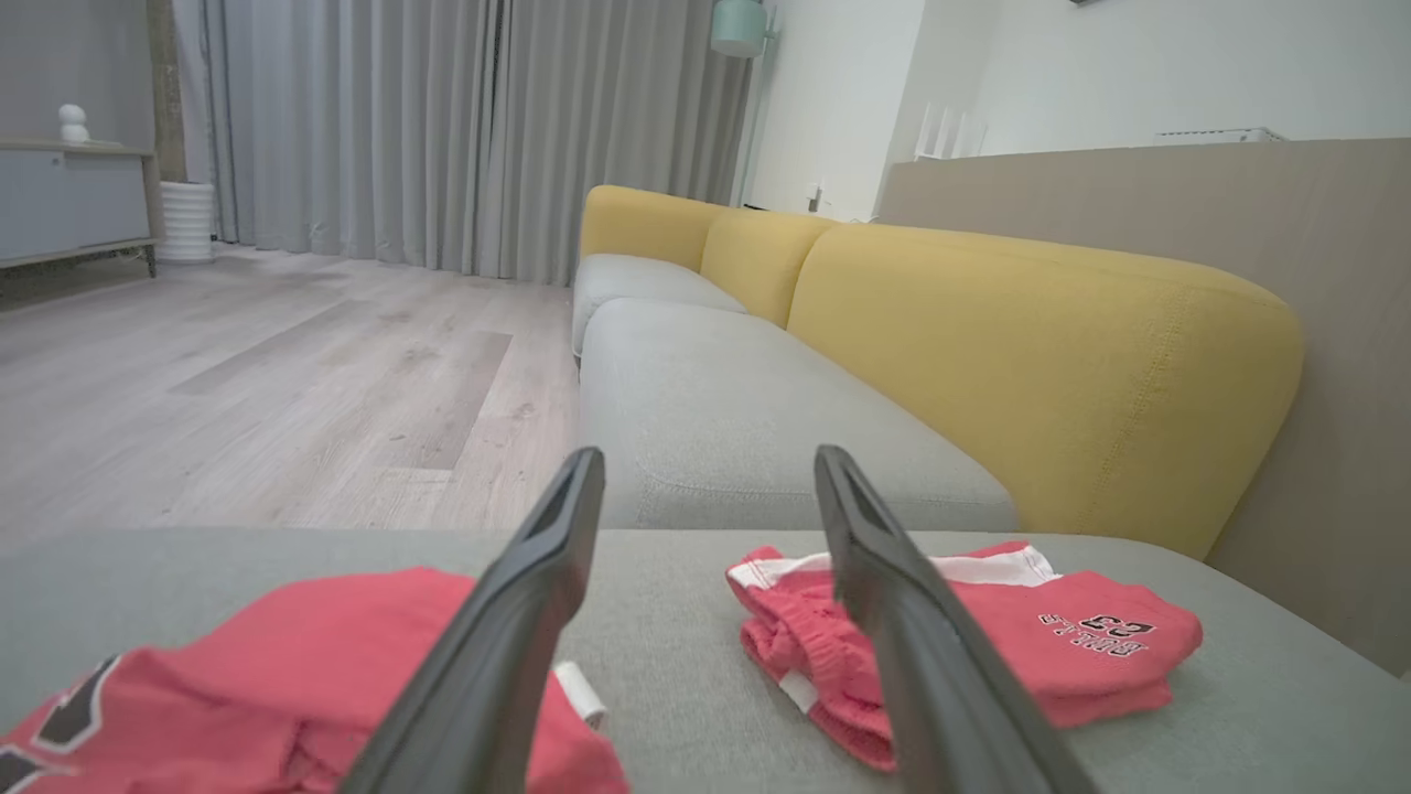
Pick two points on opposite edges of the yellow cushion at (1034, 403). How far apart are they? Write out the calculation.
True size: about 42.5 cm
Edge pixels: (1018, 510), (1060, 244)
Apparent size = sqrt((1060 - 1018)^2 + (510 - 244)^2) = 269 px
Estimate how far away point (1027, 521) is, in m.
0.767
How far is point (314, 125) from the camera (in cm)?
289.2
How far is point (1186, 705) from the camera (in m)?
0.327
